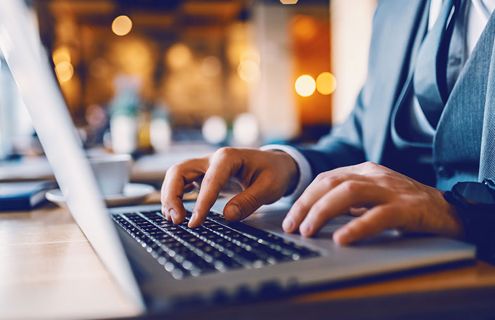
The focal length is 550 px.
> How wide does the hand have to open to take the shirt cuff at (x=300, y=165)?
About 7.0 centimeters.
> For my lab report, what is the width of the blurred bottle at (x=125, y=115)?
About 7.6 centimeters.
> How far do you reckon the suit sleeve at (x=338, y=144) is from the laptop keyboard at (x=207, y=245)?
About 46.8 centimeters.
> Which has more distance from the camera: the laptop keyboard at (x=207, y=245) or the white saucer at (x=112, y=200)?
The white saucer.
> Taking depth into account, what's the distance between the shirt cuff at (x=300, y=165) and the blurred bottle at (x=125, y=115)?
About 92.4 centimeters.
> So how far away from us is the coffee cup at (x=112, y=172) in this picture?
About 80.4 centimeters.
